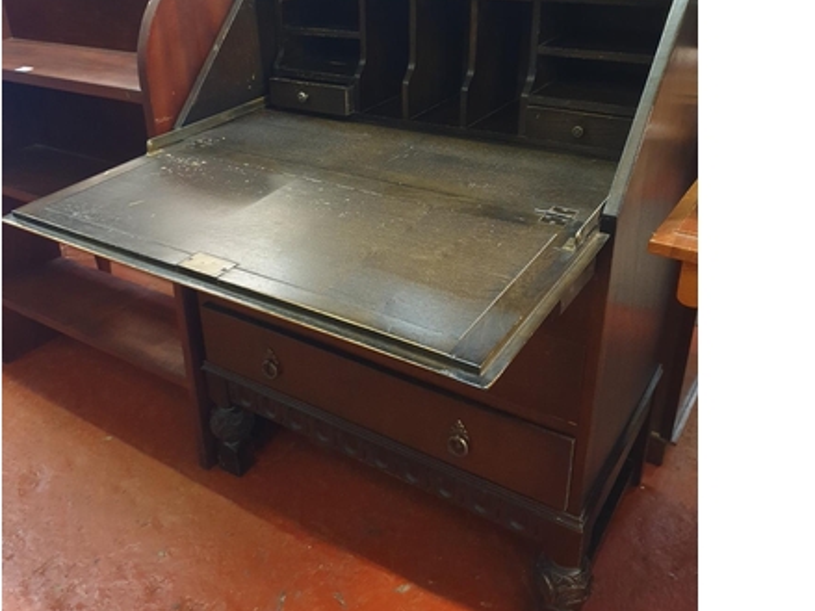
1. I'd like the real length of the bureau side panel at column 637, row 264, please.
Approximately 72 cm.
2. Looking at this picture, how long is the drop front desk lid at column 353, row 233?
Approximately 74 cm.
